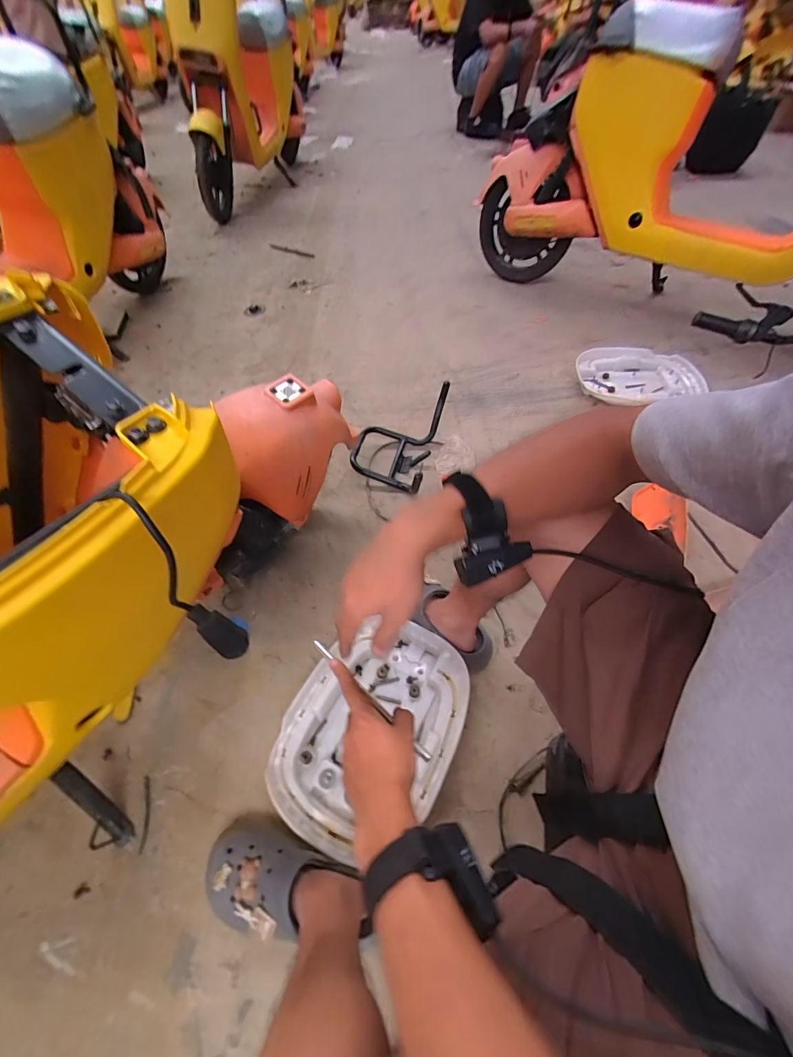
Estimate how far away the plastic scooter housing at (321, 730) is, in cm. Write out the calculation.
Opposite edges: (424, 628), (314, 848)
Real size ≈ 41.9 cm
Size in pixels = √((424 − 314)² + (848 − 628)²) = 246 px
Focal length ≈ 390 px
Depth = focal length × real size ÷ size in pixels = 390 × 41.9 ÷ 246 = 66.4 cm
